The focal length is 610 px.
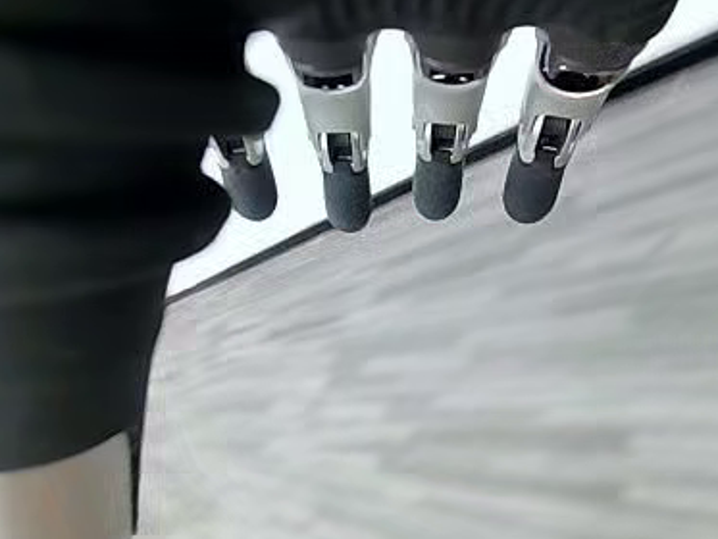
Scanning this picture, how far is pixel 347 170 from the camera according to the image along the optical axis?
0.153 metres

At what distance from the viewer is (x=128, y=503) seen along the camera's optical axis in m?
0.103

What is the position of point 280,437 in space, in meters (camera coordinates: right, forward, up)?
(-0.189, 1.410, -0.404)

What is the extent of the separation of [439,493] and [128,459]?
949mm

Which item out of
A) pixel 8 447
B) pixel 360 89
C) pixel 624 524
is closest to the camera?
pixel 8 447

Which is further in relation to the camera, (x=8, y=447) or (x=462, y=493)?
(x=462, y=493)

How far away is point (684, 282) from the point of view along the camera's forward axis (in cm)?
77.8

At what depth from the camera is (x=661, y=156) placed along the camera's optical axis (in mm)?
859

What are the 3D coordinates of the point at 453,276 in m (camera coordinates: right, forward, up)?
(0.167, 1.106, -0.014)

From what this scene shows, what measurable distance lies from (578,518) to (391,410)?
0.420 metres

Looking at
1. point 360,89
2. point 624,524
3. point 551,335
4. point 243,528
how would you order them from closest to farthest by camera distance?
1. point 360,89
2. point 624,524
3. point 551,335
4. point 243,528

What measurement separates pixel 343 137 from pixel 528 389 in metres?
0.829

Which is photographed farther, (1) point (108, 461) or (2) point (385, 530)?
(2) point (385, 530)

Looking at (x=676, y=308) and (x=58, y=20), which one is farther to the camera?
(x=676, y=308)

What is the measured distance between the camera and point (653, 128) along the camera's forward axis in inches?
34.71

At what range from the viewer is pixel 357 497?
3.707 ft

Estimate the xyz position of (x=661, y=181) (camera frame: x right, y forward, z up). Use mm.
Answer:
(393, 847, 110)

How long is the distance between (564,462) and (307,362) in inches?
28.23

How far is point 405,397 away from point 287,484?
416 millimetres

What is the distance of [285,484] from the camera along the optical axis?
52.32 inches

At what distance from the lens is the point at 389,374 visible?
1166 mm

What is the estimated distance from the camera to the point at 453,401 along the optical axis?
3.315 ft

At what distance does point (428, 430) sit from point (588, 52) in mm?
999
